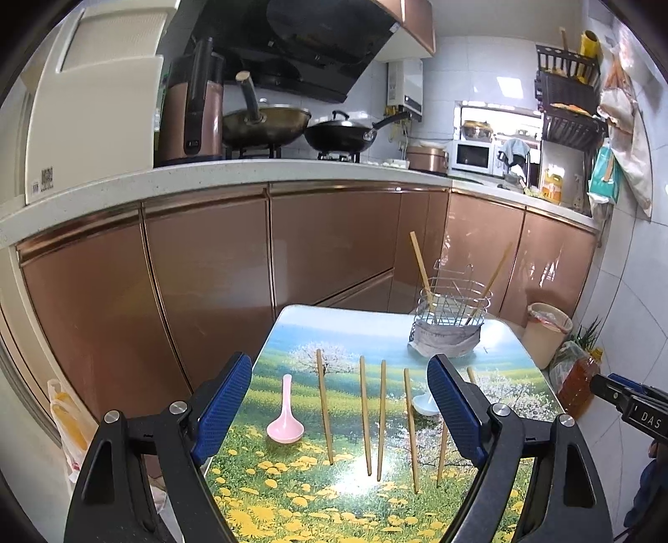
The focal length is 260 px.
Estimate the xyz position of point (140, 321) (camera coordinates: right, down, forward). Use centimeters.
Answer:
(-35.7, 6.6, 35.8)

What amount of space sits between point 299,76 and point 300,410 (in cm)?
124.9

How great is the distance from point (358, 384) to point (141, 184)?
1.591 ft

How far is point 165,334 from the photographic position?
0.405 meters

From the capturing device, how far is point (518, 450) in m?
0.050

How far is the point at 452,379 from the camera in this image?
9.0 centimetres

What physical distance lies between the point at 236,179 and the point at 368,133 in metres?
0.677

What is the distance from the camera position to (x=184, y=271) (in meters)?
0.407

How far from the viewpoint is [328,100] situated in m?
1.093

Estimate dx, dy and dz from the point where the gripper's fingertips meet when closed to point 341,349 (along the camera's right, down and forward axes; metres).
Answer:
(0.005, 0.093, 0.364)

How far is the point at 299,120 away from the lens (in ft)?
2.176

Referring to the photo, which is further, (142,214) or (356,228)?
(356,228)

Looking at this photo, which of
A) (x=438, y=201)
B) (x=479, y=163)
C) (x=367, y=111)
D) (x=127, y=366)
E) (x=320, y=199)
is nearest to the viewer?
(x=127, y=366)

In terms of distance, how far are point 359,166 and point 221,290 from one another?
18.99 inches

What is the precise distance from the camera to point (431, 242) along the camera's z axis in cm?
127.3

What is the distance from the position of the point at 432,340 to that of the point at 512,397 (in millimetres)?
200

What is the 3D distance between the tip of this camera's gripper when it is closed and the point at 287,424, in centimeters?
25.1

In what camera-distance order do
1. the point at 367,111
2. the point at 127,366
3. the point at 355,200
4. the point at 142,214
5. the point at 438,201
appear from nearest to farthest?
the point at 142,214, the point at 127,366, the point at 355,200, the point at 438,201, the point at 367,111

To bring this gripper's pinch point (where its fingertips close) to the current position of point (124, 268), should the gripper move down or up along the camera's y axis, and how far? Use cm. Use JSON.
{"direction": "up", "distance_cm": 6.1}

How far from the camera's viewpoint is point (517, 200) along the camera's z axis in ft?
3.420

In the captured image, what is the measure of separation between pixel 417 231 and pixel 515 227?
58.3 centimetres

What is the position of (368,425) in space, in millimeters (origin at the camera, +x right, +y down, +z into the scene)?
(42, 205, 334)

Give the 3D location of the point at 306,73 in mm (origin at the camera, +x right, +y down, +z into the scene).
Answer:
(-149, -954, 866)

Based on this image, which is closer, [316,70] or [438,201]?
[316,70]

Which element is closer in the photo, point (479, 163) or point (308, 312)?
point (308, 312)

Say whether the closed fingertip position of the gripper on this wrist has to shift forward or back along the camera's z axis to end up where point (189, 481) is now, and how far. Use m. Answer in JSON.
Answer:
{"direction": "back", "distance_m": 0.088}

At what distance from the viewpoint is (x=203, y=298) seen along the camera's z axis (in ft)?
1.491
